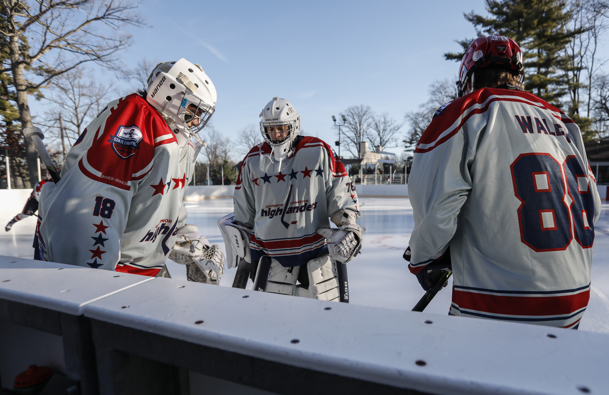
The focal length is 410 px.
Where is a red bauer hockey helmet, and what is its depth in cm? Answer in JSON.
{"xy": [489, 57], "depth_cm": 133.4}
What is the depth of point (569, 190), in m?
1.152
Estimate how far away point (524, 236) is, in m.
1.112
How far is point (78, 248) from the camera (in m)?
1.186
